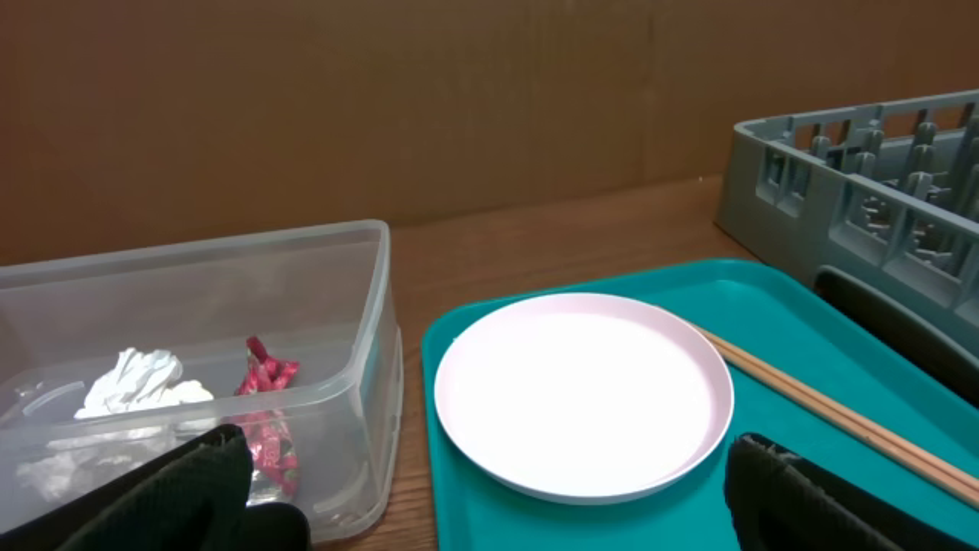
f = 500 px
> Exercise: find the lateral displacement from the fingertips to the teal tray at pixel (731, 296). Answer in a sentence.
To line the gripper up with the teal tray at pixel (731, 296), it needs to move 202 millimeters to the right.
> How much more must the gripper move forward for its fingers to be level with the teal tray at pixel (731, 296)? Answer in a sentence.
The axial distance from the jaws to the teal tray at pixel (731, 296) is 296 millimeters.
